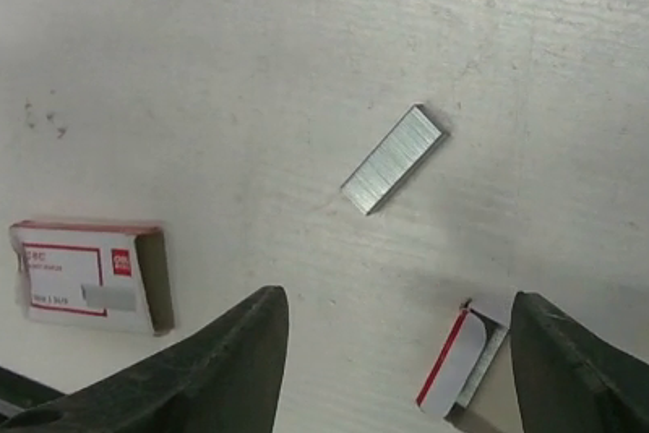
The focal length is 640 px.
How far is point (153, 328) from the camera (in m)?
0.23
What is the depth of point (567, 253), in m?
0.18
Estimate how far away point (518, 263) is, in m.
0.19
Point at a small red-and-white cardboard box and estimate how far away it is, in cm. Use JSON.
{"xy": [86, 273], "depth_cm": 23.8}
